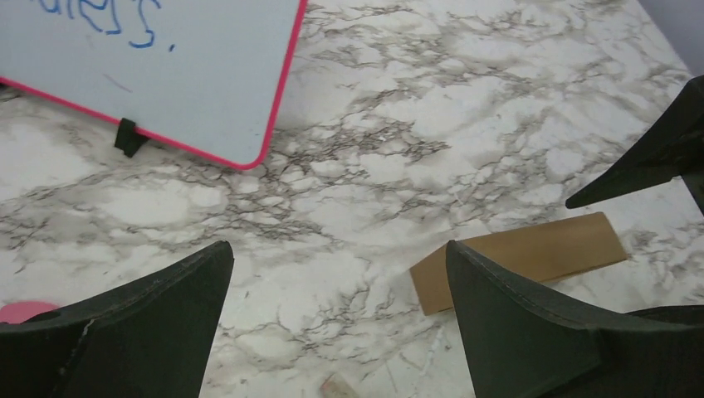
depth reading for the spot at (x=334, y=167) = 41.7 cm
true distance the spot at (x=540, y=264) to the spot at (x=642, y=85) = 51.0 cm
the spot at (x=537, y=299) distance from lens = 8.5 cm
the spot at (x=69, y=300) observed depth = 30.8 cm
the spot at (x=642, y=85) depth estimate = 60.9 cm
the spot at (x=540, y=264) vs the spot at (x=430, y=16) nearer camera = the spot at (x=540, y=264)
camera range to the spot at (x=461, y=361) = 35.8 cm
